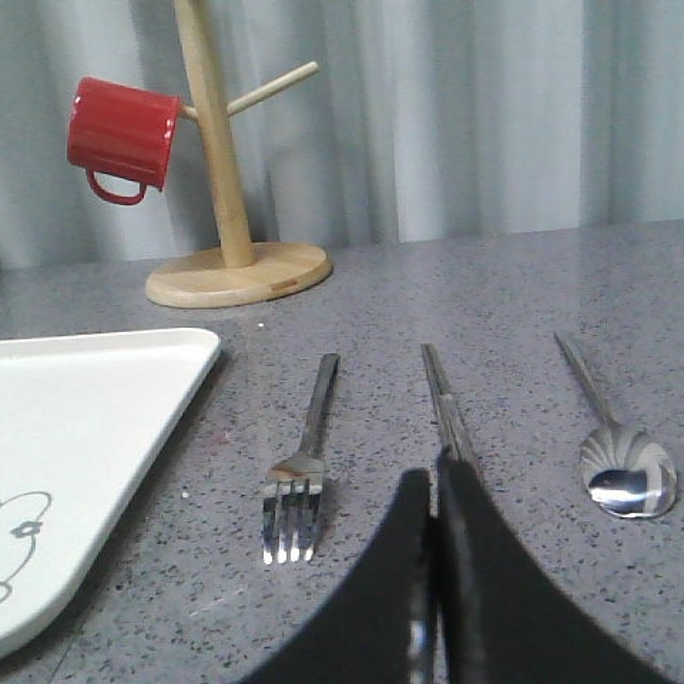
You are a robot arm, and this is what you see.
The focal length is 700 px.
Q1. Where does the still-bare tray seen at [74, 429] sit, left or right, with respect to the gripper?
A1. left

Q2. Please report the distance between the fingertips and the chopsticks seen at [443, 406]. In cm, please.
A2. 24.2

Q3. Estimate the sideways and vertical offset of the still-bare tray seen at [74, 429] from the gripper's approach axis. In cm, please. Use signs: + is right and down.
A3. -18.4, 10.6

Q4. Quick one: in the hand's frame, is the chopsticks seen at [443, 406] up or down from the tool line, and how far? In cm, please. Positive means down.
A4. 9.4

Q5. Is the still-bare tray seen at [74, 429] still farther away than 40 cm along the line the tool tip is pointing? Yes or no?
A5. no

